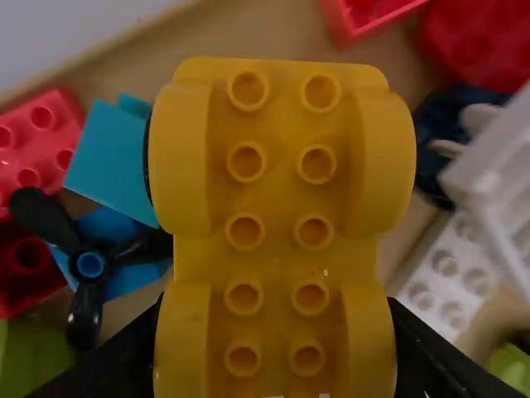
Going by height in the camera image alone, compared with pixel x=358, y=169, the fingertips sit lower.
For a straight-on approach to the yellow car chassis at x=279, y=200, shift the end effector 1 mm right and 41 mm up.
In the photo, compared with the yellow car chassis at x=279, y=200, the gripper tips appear lower.
